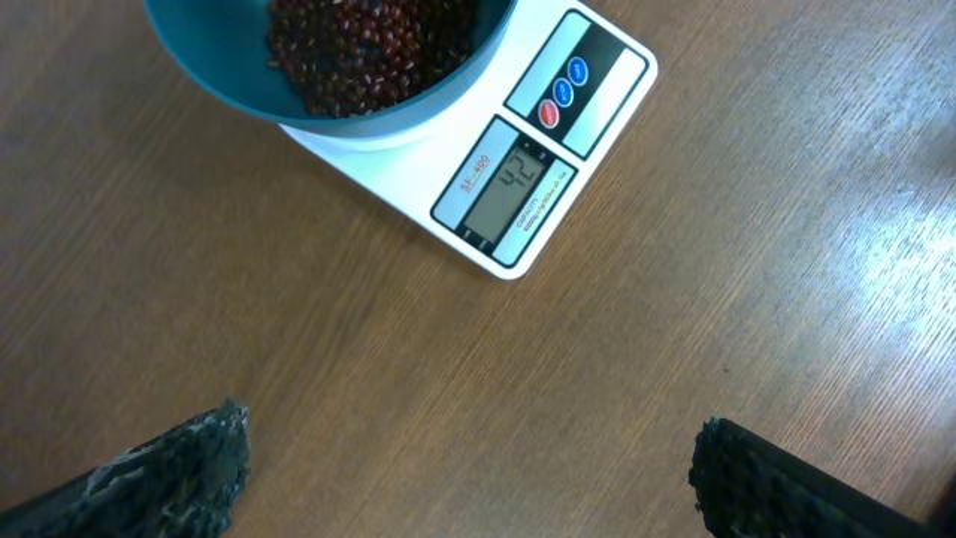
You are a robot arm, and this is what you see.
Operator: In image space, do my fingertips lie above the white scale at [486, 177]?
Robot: No.
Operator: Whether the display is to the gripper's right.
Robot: Yes.
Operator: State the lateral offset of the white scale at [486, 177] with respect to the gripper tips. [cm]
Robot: Right 0.4 cm.
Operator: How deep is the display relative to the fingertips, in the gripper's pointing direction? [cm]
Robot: Approx. 19.3 cm.
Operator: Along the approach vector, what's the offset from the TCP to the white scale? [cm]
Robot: Approx. 19.3 cm.
